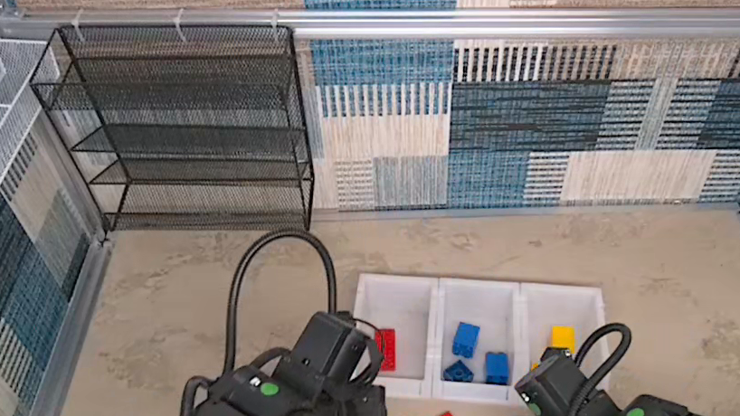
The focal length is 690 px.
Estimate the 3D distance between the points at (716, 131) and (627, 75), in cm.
20.6
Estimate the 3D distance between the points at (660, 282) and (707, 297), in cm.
7.5
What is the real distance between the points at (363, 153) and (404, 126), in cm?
9.0
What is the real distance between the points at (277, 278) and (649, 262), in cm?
62.4
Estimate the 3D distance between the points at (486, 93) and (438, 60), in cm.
9.8
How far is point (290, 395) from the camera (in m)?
0.592
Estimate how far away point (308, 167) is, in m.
1.138
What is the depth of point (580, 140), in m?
1.163
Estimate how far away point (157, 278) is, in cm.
114.7
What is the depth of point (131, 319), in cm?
111.0
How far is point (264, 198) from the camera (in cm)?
123.5
